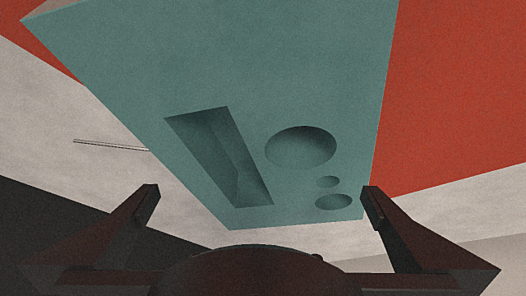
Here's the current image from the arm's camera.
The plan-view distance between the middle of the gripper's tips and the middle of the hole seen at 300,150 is 0.02 meters.
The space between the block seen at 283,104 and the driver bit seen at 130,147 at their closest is 0.06 meters.
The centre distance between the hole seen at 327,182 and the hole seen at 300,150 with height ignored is 0.04 meters.
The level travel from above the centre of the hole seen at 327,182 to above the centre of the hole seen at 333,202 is 0.03 meters.
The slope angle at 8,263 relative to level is 90°.
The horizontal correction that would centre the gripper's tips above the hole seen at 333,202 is 0.09 meters.
